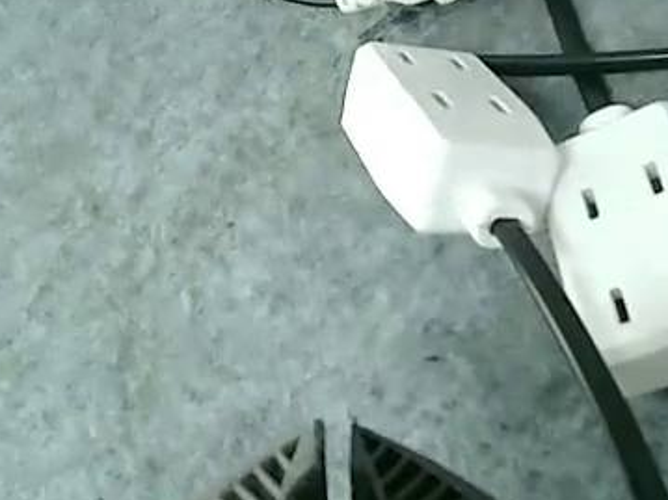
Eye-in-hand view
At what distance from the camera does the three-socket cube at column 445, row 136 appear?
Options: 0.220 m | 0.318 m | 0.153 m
0.153 m
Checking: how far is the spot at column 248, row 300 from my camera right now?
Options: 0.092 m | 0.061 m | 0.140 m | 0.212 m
0.212 m
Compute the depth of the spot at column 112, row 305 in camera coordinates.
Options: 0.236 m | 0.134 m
0.236 m
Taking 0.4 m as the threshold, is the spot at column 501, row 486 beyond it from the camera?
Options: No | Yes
No
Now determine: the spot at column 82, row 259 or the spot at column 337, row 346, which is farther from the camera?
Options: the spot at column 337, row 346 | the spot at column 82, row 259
the spot at column 82, row 259
